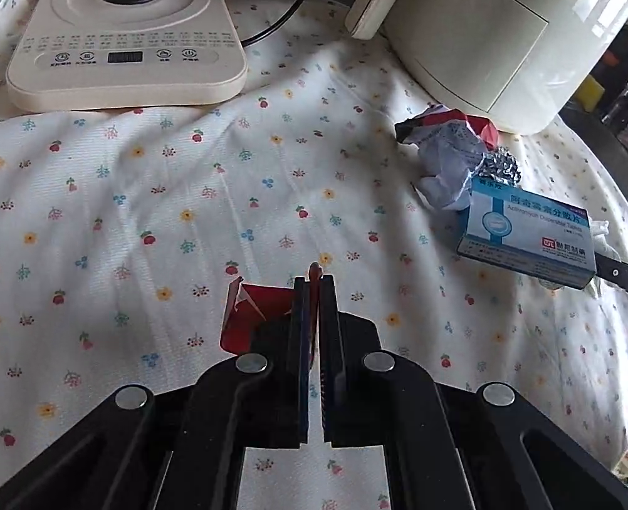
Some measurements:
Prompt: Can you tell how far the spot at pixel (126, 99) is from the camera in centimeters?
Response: 19.8

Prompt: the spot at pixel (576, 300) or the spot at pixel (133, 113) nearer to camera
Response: spot at pixel (133, 113)

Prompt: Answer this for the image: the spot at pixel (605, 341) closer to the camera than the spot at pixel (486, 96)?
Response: Yes.

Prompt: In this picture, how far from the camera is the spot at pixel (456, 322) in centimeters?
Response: 21.3

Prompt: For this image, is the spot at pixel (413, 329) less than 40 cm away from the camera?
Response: Yes.

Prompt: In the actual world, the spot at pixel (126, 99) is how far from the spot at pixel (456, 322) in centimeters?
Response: 23.6

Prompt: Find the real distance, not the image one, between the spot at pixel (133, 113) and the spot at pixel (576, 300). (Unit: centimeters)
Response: 35.8

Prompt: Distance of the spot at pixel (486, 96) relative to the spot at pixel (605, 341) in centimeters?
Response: 24.7

